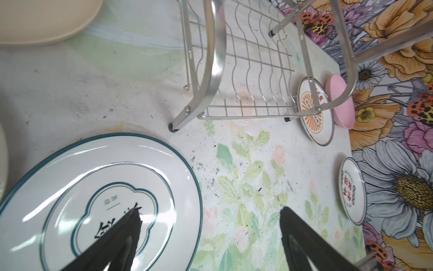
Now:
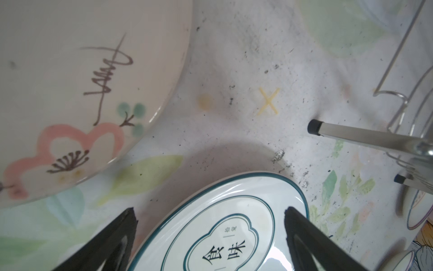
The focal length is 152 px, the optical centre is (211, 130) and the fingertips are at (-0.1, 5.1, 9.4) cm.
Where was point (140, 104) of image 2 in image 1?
out of view
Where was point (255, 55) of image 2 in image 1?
[87, 112]
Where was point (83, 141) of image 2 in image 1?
out of view
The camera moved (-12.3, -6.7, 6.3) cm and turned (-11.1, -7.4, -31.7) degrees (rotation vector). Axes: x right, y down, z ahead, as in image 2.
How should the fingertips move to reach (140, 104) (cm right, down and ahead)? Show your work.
Match in image 1: out of view, so can't triangulate
Depth by eye: about 8.9 cm
Right of the camera = (x - centre x) * depth / focal length = (140 - 211) * 8.9 / 152 = -4.2 cm
Down from the camera = (y - centre y) * depth / focal length = (104 - 130) * 8.9 / 152 = -1.5 cm
From the fingertips = (right, down, depth) - fingertips = (-4.2, -1.5, 8.9) - (-0.1, 5.1, 9.4) = (-4.1, -6.6, -0.5) cm
Between the fingers? no
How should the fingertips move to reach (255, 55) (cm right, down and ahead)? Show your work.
Match in image 1: (87, 112)
Lens distortion: small
Without the rotation = (87, 112) rotated by (11.1, 7.4, 31.7) degrees = (142, 27)
Disparity in x = 142 - 255 = -113 px
Pixels from centre = 142 - 211 = -69 px
Depth = (focal length * move right - pixels from centre * move ahead) / disparity = (152 * (-12.3) - (-69) * 6.3) / (-113) = (-1869.6 - (-434.7)) / (-113) = -1434.9 / (-113) = 12.7 cm
Right of the camera: about 3.7 cm
Down from the camera: about -5.9 cm
From the fingertips = (right, down, depth) - fingertips = (3.7, -5.9, 12.7) - (-0.1, 5.1, 9.4) = (3.8, -11.0, 3.3) cm
Between the fingers? no
